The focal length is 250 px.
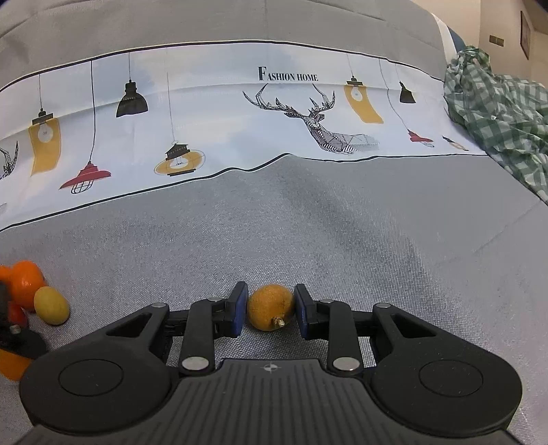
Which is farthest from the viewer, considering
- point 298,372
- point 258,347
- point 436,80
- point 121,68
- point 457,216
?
point 436,80

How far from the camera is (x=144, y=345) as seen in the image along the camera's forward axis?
6.1 cm

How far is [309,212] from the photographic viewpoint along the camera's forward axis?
0.233m

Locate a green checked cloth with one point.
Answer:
(497, 113)

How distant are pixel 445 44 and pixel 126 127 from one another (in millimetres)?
1044

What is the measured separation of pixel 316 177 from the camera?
27.3cm

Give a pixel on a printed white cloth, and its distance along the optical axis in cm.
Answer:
(240, 113), 40.3 cm

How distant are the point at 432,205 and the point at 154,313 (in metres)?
0.296

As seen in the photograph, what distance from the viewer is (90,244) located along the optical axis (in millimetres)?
188

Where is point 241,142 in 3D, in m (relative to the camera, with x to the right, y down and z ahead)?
(-0.043, -0.123, 0.344)

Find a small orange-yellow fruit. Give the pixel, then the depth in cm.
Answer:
[271,306], 12.5 cm

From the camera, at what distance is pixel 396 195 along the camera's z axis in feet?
0.877

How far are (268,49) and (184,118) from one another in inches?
8.51

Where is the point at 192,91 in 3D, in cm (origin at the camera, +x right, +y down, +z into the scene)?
(-14.0, -24.3, 38.6)

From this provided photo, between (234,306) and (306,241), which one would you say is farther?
(306,241)

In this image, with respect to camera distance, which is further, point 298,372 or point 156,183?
point 156,183

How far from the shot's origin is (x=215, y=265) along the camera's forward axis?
18.1cm

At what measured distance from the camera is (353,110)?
1.540ft

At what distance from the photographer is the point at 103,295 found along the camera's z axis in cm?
14.9

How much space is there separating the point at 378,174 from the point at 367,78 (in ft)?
1.121
